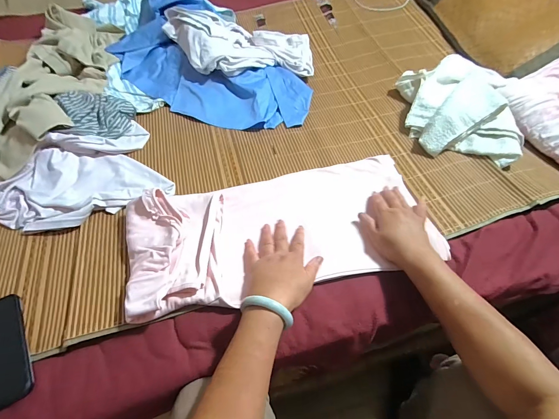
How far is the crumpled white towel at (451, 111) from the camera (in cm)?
64.5
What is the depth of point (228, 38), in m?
0.733
